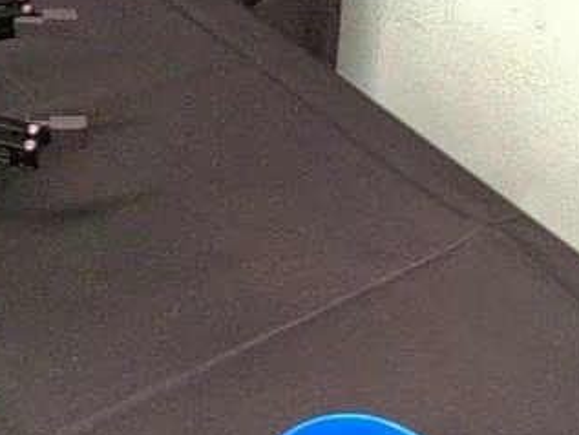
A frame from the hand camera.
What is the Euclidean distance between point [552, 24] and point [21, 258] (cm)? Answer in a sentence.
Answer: That's roughly 58.4 centimetres.
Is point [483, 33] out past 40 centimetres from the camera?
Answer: yep
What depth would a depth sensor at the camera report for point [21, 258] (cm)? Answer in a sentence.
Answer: Its depth is about 42.4 centimetres.
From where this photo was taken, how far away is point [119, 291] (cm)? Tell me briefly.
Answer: Somewhere near 40.8 centimetres.
